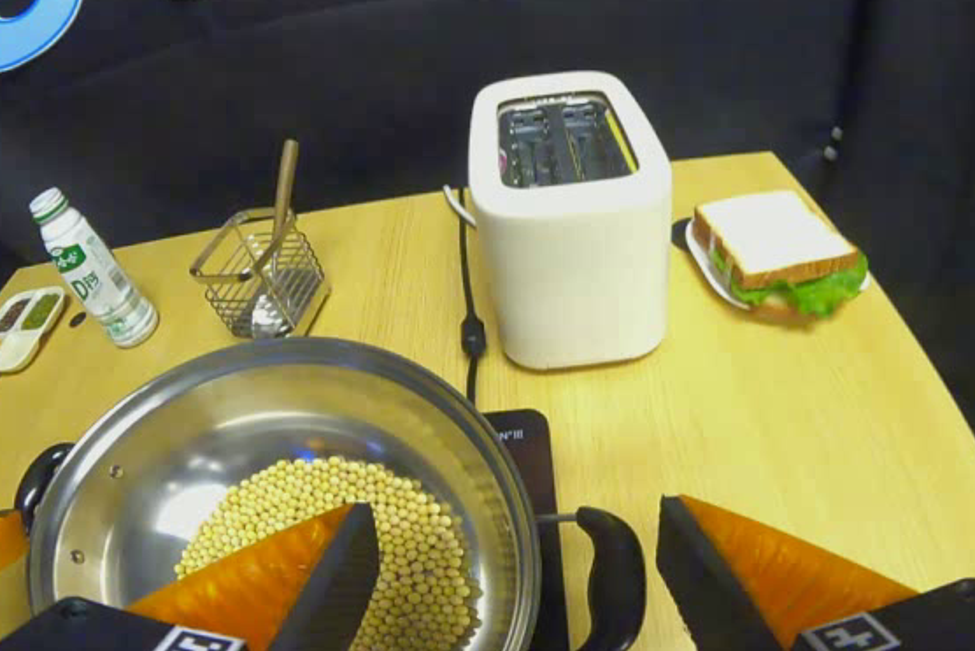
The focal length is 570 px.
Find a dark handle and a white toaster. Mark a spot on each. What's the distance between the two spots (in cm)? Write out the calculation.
Dark handle: pixel (619, 564), depth ≈ 16.9 cm
White toaster: pixel (565, 151), depth ≈ 36.2 cm
Gap in the image plane ≈ 20.3 cm
Depth gap = 36.2 - 16.9 = 19.3 cm
Total distance = sqrt(gap in the image plane^2 + depth gap^2) = sqrt(20.3^2 + 19.3^2) = 28.0 cm
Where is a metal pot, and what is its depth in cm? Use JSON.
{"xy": [291, 397], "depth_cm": 30.6}
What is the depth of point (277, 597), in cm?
9.2
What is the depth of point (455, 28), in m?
0.665
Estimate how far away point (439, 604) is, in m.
0.224
